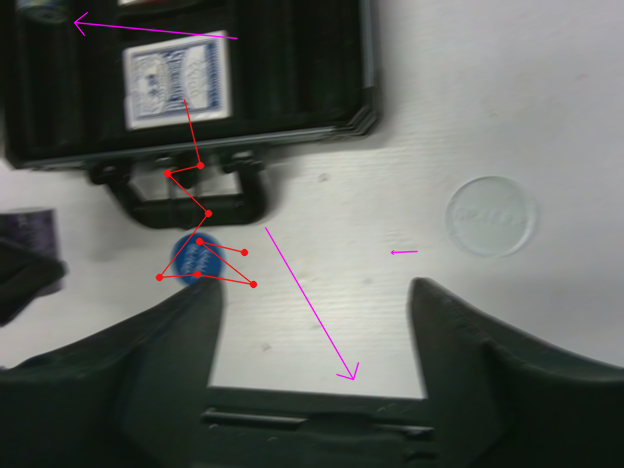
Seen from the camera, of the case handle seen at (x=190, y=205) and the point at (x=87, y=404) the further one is the case handle seen at (x=190, y=205).
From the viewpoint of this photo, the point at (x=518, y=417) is 6.6 centimeters away.
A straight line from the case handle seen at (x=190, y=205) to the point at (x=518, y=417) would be 31.2 centimeters long.
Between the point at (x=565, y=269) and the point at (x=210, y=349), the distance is 25.6 centimeters.
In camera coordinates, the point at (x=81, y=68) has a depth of 36.2 centimeters.
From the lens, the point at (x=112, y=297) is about 40.5 centimeters away.
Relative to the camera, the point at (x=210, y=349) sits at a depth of 13.0 centimeters.
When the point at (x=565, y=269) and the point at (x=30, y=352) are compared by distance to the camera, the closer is the point at (x=565, y=269).
